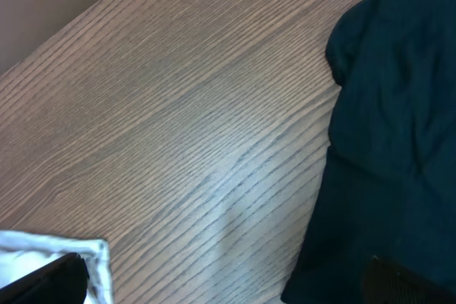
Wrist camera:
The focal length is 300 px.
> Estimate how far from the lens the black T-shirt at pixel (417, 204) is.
Roughly 260 mm
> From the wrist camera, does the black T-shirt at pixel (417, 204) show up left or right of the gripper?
Right
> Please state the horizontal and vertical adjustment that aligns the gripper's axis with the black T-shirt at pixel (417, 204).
Right 171 mm / down 71 mm
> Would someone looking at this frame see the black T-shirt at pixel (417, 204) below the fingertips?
No
